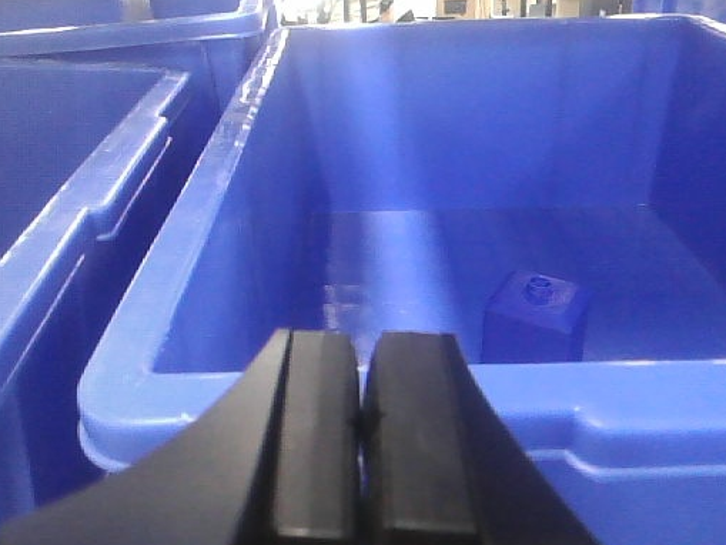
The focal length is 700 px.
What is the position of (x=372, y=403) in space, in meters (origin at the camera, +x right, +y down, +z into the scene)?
(0.001, 0.019, 0.103)

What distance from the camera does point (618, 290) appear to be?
515 mm

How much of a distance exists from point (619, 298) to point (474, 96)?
20.5 cm

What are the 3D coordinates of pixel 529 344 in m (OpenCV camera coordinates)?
(0.085, 0.036, 0.367)

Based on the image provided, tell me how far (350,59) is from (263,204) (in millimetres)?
248

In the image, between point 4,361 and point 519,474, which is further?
point 4,361

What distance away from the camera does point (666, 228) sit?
0.594 meters

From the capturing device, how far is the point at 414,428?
0.093 m

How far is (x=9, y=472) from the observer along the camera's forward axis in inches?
8.04

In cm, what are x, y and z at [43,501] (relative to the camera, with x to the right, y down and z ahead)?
(-10.2, 7.3, 23.0)

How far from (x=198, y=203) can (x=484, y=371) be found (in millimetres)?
138

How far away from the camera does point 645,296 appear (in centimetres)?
50.8

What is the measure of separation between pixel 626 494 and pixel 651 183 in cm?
51.2

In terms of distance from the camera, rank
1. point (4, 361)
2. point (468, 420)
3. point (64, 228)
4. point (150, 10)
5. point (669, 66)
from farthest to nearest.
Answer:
point (150, 10) > point (669, 66) > point (64, 228) > point (4, 361) > point (468, 420)

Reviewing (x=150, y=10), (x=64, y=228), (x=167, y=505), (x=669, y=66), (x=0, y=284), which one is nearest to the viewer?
(x=167, y=505)

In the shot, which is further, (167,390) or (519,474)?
(167,390)

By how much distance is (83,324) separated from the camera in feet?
0.843

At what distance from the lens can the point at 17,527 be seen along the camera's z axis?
63 mm

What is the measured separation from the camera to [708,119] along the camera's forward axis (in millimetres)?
528

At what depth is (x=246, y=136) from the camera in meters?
0.335

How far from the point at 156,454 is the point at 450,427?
1.45 inches

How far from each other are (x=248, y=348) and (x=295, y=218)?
0.716ft

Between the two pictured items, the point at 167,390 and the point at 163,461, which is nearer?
the point at 163,461
